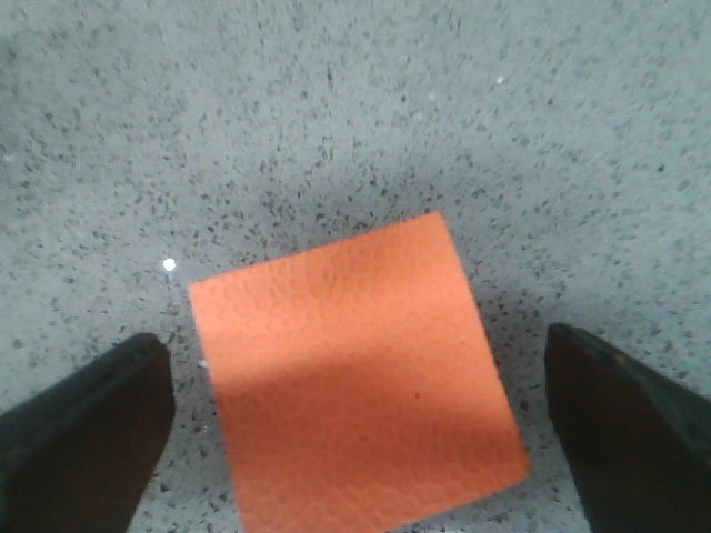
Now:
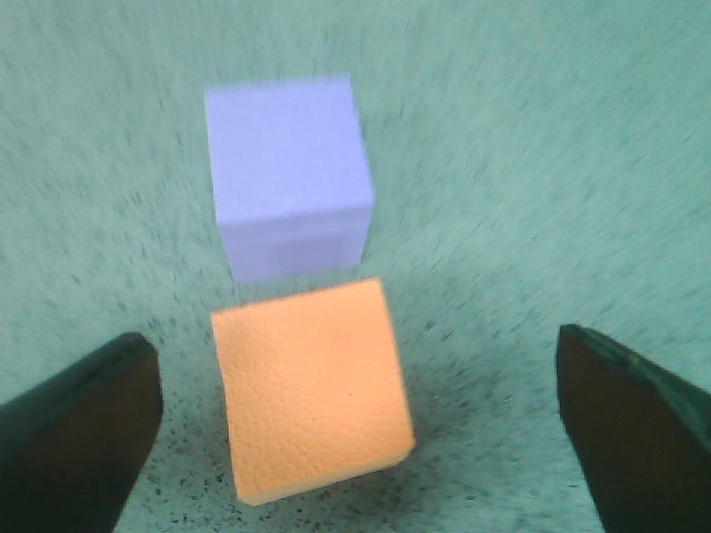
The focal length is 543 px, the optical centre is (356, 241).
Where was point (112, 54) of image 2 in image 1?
out of view
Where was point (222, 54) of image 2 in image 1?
out of view
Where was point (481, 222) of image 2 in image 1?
[149, 190]
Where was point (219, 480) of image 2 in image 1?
out of view
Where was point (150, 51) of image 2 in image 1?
out of view
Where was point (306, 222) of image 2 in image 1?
out of view
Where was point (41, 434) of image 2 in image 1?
on the gripper
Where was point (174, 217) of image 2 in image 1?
out of view
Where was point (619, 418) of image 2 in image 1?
on the gripper
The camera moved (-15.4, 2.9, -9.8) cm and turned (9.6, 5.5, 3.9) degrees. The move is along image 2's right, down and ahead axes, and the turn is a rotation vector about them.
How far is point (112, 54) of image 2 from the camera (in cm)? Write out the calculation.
Same point in image 1: out of view, so can't triangulate
Depth ≈ 30.7 cm
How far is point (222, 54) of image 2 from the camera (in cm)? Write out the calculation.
Same point in image 1: out of view, so can't triangulate
Depth ≈ 31.2 cm
